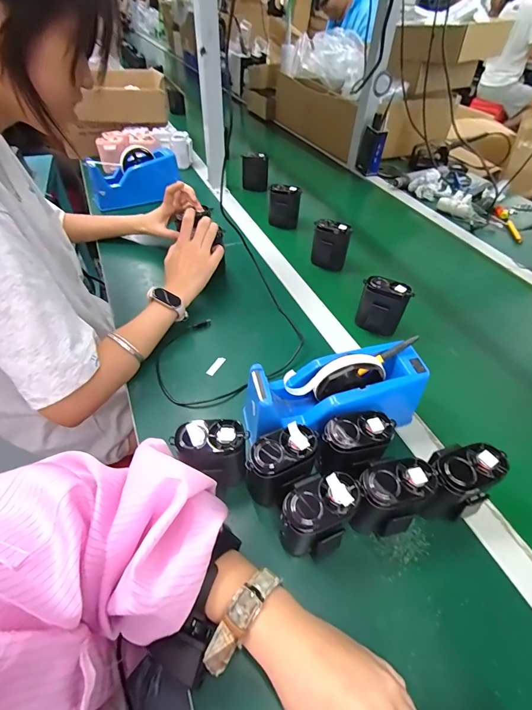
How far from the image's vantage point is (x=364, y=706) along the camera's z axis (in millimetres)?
215

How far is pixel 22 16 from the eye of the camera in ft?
1.151

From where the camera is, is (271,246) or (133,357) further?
(271,246)

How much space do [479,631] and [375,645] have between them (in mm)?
91

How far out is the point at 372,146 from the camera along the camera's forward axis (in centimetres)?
97.3

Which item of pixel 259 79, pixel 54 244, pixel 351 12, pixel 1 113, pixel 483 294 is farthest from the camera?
pixel 351 12

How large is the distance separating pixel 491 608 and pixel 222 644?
242mm

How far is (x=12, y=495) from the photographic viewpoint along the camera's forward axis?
25.4 cm

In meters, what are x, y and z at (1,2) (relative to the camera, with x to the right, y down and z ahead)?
(-0.259, -0.346, 0.333)

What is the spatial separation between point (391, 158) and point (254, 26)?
1.646 metres

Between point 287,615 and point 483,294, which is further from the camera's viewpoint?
point 483,294

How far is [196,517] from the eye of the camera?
280 mm

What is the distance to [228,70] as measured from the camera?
65.79 inches

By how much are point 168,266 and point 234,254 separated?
0.156 m

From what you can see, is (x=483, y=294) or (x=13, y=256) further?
(x=483, y=294)

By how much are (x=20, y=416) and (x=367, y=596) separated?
51.2 cm

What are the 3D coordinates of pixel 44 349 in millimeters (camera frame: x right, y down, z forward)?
(-235, -6, 362)

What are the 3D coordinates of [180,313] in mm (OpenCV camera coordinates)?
(-131, -63, 521)

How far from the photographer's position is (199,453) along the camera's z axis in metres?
0.318

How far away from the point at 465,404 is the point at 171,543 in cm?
43.7

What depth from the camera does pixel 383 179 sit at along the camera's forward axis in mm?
977

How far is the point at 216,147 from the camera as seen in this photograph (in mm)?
863

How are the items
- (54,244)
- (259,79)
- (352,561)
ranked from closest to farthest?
(352,561) → (54,244) → (259,79)
